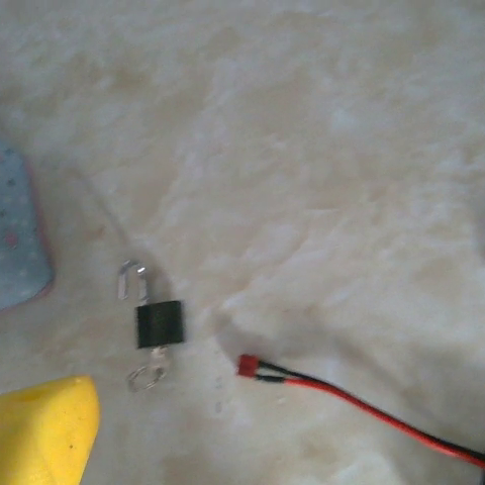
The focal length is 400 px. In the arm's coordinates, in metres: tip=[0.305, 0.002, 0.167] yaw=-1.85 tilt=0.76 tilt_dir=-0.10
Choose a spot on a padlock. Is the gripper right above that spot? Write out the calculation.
Padlock: pixel (160, 324)
Spot straight below the gripper: (335, 378)
Gap right in the image ≈ -0.111 m
Gap up in the image ≈ 0.033 m
Image right, in the arm's axes = (cos(yaw), sin(yaw)) = (cos(-1.85), sin(-1.85)) = (-0.276, -0.961)
Image up, in the arm's axes = (-sin(yaw), cos(yaw)) = (0.961, -0.276)
Move = gap right × image right + gap up × image up = -0.111 × (-0.276, -0.961) + 0.033 × (0.961, -0.276) = (0.062, 0.098) m
Target = tip + move = (0.305, 0.002) + (0.062, 0.098) = (0.367, 0.100) m
Distance to move = √(0.062² + 0.098²) = 0.116 m
Lined up (within 0.02 m)? 0.116 ≥ 0.02, so no
